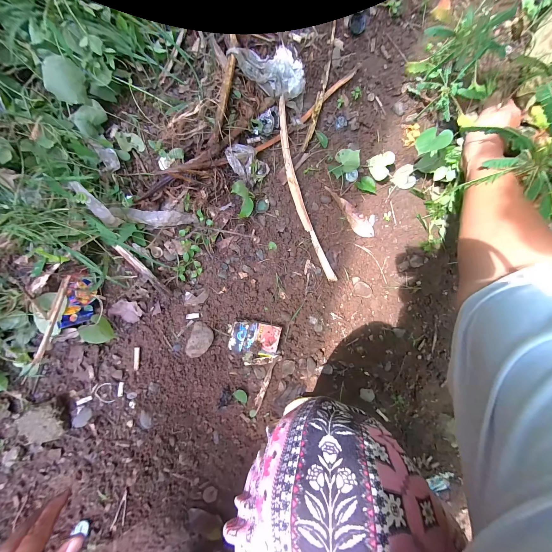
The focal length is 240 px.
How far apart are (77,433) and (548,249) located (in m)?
0.72

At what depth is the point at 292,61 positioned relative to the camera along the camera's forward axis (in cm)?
43.5

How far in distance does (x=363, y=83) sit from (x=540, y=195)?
0.36 meters

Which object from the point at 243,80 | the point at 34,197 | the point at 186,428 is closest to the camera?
the point at 34,197

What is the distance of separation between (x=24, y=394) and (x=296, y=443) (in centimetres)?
51.1

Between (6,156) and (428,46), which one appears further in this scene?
(428,46)

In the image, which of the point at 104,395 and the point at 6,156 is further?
the point at 104,395

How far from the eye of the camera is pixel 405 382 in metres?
0.52

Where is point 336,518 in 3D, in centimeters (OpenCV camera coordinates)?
(3.3, 13.3, 13.3)

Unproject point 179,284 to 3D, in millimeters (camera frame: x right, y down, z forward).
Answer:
(-177, 16, 446)

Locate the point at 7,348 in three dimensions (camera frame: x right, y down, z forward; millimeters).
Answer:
(-445, 119, 403)

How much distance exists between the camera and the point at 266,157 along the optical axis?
0.45 meters

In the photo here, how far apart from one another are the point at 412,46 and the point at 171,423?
85.3 cm

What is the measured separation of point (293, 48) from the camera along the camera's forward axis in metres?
0.43

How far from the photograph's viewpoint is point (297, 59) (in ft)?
1.43

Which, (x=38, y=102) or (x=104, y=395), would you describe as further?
(x=104, y=395)

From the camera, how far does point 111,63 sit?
1.196 ft

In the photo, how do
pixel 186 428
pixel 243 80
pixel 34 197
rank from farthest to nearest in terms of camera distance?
pixel 186 428 > pixel 243 80 > pixel 34 197

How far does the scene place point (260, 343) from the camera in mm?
457

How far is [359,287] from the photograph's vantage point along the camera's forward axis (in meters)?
0.48

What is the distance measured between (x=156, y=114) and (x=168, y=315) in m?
0.35

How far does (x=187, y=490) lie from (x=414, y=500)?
472 mm

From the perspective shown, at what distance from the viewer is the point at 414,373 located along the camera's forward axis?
520 mm
